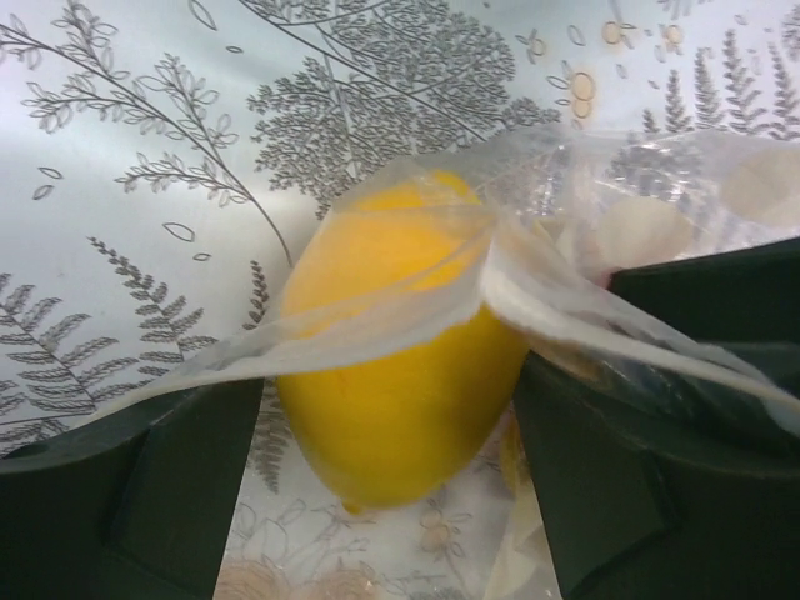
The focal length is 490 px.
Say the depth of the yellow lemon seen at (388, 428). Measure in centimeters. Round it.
12 cm.
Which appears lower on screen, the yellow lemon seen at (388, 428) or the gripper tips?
The yellow lemon seen at (388, 428).
